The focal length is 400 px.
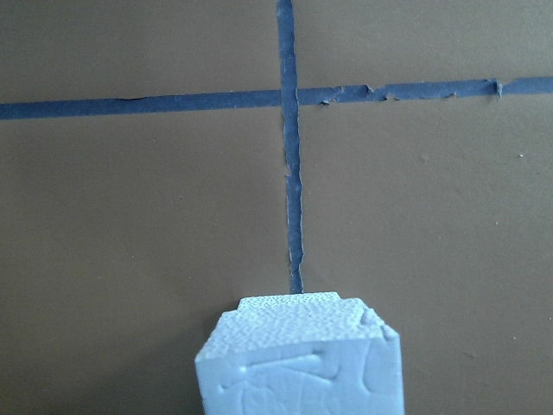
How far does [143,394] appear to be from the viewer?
0.254 metres

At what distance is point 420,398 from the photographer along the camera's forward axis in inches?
9.97

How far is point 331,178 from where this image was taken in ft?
0.810

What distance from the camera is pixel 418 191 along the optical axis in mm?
247

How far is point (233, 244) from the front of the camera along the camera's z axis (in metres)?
0.249

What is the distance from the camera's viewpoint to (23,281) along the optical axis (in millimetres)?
251

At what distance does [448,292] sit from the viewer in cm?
25.0

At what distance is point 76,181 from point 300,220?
0.459 feet

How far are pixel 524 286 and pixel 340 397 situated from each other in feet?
0.565

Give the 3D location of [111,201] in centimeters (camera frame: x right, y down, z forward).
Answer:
(-10.2, -0.5, 24.8)

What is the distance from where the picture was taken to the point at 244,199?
0.248 meters

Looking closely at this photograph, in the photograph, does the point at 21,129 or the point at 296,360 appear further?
the point at 21,129

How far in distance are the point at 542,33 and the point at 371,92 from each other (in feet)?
0.361

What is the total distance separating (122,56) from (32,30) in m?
0.057

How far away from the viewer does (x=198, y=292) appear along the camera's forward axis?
0.251 metres

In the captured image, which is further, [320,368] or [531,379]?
[531,379]

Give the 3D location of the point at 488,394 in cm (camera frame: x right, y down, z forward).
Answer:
(13.4, 11.7, 25.3)

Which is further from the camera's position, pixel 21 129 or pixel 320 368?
pixel 21 129

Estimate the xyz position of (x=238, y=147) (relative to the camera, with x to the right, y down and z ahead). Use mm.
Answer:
(-23, -38, 246)

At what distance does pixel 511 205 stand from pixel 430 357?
0.107 m

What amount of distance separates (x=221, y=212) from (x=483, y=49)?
188 mm
